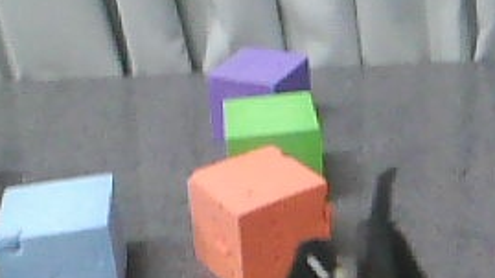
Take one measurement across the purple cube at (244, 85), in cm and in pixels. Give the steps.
Actual span ≈ 8.2 cm
Opposite edges: (211, 105), (302, 53)
Apparent span = sqrt((302 - 211)^2 + (105 - 53)^2) = 105 px
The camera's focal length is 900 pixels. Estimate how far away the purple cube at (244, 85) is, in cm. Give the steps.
Distance from the camera = focal length * actual span / apparent span = 900 * 8.2 / 105 = 70.3 cm
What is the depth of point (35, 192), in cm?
53.4
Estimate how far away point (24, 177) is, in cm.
67.9
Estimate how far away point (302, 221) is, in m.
0.522
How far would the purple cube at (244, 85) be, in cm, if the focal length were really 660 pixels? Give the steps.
Distance from the camera = focal length * actual span / apparent span = 660 * 8.2 / 105 = 51.5 cm
